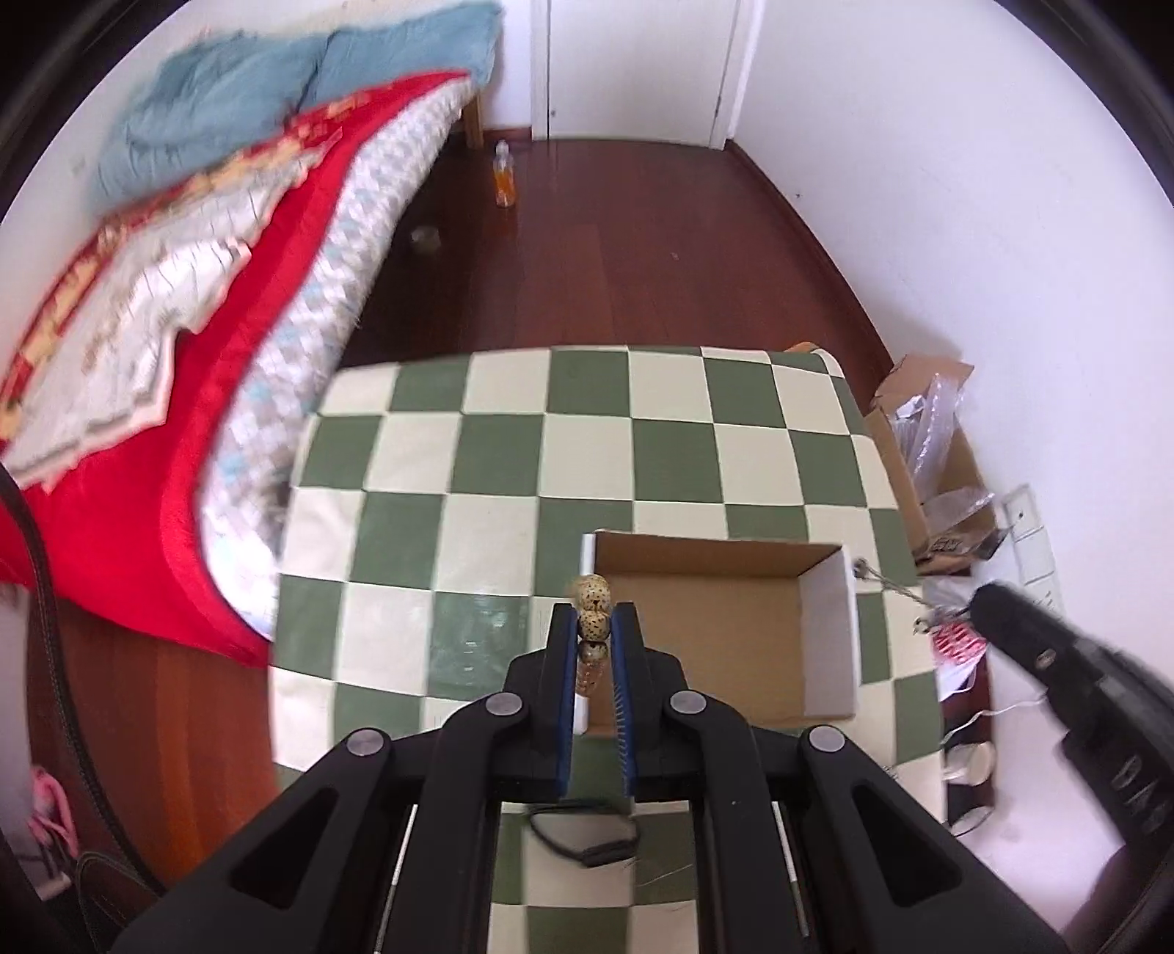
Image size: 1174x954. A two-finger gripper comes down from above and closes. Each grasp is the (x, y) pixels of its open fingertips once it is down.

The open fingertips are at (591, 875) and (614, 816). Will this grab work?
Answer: Yes

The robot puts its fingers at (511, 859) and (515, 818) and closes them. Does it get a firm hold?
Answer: No

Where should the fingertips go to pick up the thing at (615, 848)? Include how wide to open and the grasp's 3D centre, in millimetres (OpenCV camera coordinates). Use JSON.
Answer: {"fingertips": [[580, 869], [586, 828]], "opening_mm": 33, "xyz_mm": [-5, 234, 233]}

